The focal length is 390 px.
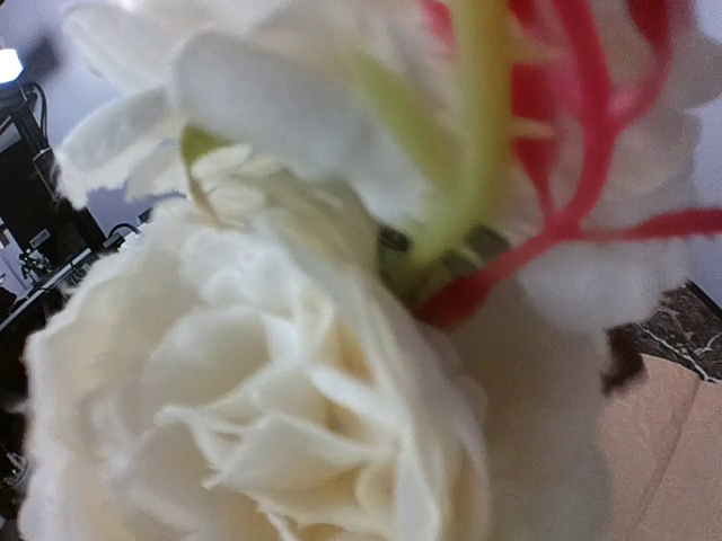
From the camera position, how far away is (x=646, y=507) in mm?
299

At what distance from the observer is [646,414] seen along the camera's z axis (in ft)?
1.28

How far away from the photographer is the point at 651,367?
1.436 feet

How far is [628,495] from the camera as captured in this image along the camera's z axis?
1.064 ft

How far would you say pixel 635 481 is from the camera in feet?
1.09

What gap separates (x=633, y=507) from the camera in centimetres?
30.9

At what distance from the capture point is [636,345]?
479mm
